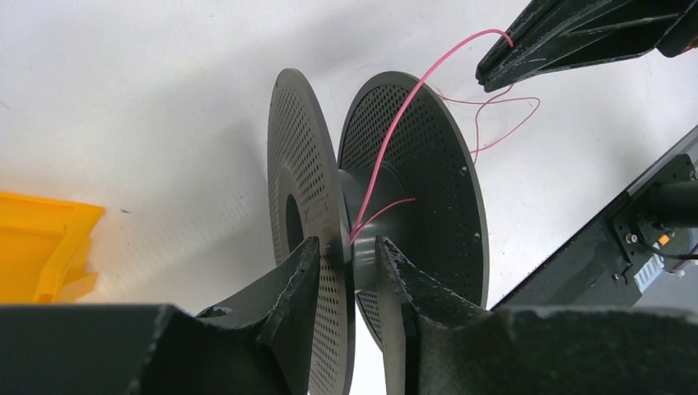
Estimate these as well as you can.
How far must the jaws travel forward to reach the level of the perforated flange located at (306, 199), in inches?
Around 1.0 inches to go.

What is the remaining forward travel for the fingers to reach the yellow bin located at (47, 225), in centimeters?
Approx. 4.9 centimeters.

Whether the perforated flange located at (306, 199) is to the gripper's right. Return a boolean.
false

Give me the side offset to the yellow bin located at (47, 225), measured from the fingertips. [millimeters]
194 millimeters to the left, more or less.

